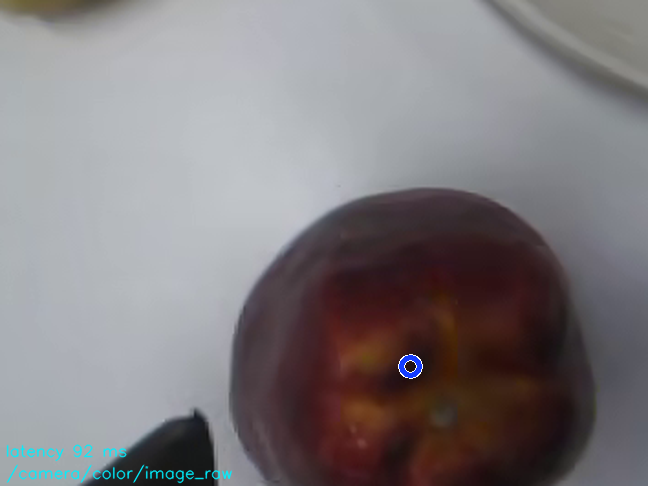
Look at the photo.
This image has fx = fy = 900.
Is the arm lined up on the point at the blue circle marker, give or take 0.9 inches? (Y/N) Y.
